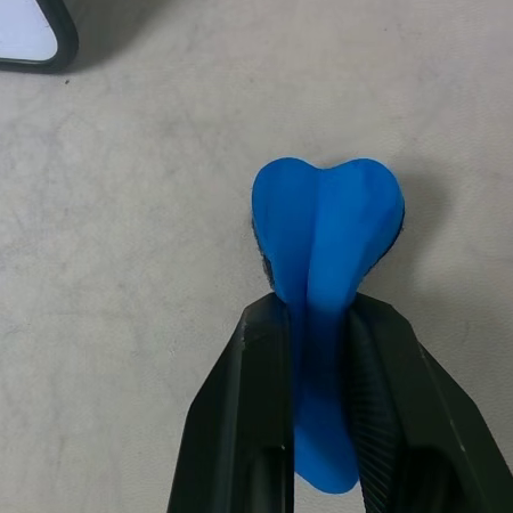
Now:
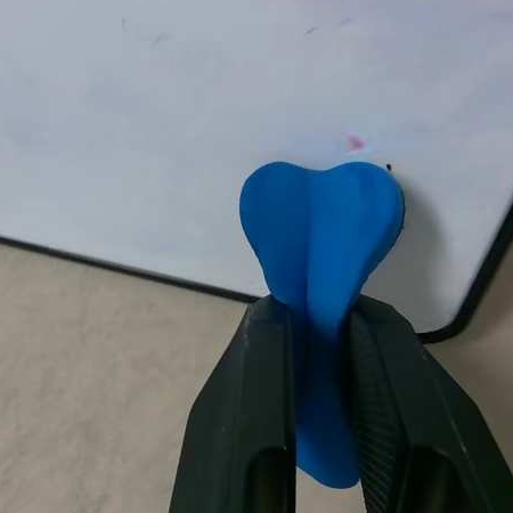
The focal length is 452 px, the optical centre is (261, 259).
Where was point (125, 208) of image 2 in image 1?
out of view
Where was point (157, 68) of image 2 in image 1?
out of view
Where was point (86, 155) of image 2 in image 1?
out of view
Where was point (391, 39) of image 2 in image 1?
out of view
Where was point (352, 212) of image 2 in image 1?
moved
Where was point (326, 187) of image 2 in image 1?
moved
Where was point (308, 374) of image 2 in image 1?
moved
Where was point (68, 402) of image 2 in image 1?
out of view
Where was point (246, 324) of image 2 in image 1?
on the gripper
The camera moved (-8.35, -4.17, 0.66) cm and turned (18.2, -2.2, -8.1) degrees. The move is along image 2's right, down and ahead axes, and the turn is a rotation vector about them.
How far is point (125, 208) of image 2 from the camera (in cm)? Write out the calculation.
Match in image 1: out of view, so can't triangulate
Depth ≈ 13.4 cm
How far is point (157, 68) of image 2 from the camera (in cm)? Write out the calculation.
Match in image 1: out of view, so can't triangulate
Depth ≈ 10.1 cm
